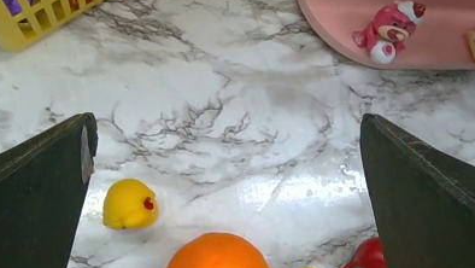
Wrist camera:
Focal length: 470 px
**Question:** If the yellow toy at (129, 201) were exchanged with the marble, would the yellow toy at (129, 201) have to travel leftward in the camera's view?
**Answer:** no

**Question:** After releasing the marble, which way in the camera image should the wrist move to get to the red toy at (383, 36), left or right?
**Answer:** right

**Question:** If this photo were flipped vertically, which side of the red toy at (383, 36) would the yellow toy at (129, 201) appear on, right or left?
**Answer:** left

